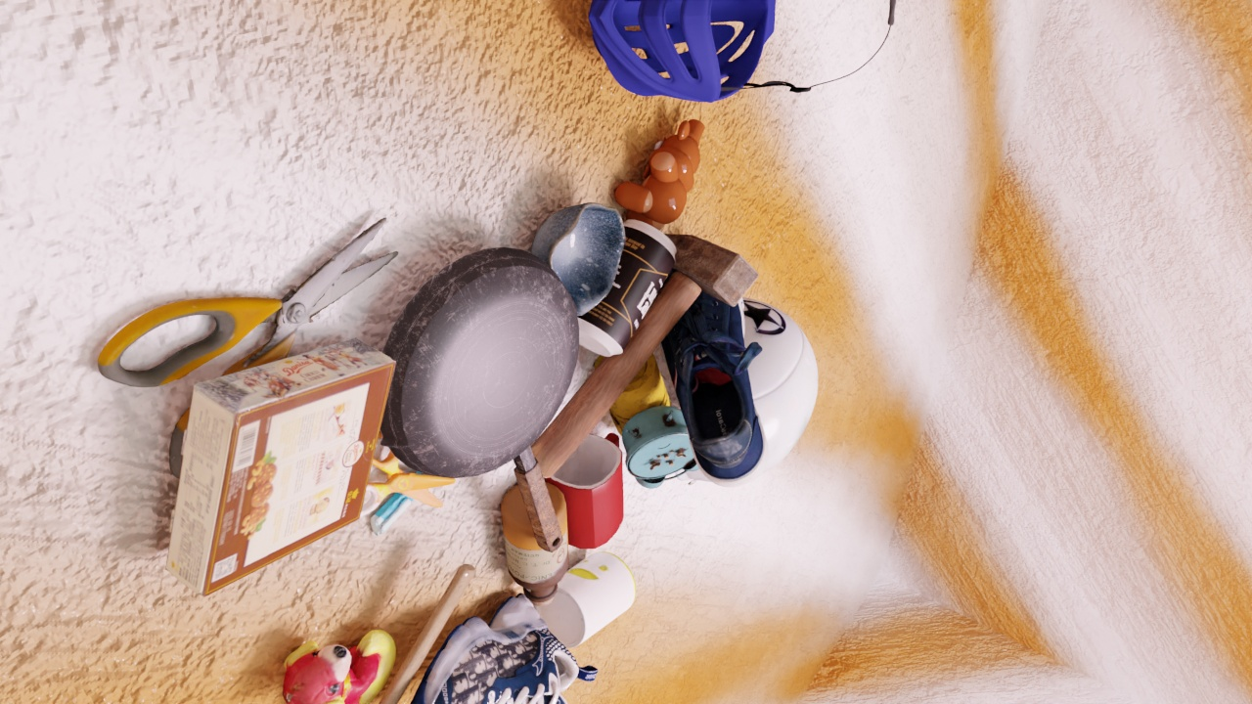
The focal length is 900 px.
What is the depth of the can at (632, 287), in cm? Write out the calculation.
Edges: (656, 228), (597, 355)
True size across the view ~ 14.2 cm
Size in the image = sqrt((656 - 597)**2 + (355 - 228)**2) = 140 px
Depth = focal length * true size / size in the image = 900 * 14.2 / 140 = 91.3 cm
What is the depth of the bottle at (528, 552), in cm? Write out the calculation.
Edges: (546, 484), (552, 595)
True size across the view ~ 12.0 cm
Size in the image = sqrt((552 - 546)**2 + (595 - 484)**2) = 111 px
Depth = focal length * true size / size in the image = 900 * 12.0 / 111 = 97.3 cm
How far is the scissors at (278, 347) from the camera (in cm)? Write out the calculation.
Edges: (386, 220), (172, 436)
True size across the view ~ 20.6 cm
Size in the image = sqrt((386 - 172)**2 + (436 - 220)**2) = 304 px
Depth = focal length * true size / size in the image = 900 * 20.6 / 304 = 61.0 cm
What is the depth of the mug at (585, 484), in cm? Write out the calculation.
Edges: (589, 434), (592, 549)
True size across the view ~ 12.9 cm
Size in the image = sqrt((592 - 589)**2 + (549 - 434)**2) = 115 px
Depth = focal length * true size / size in the image = 900 * 12.9 / 115 = 101.0 cm
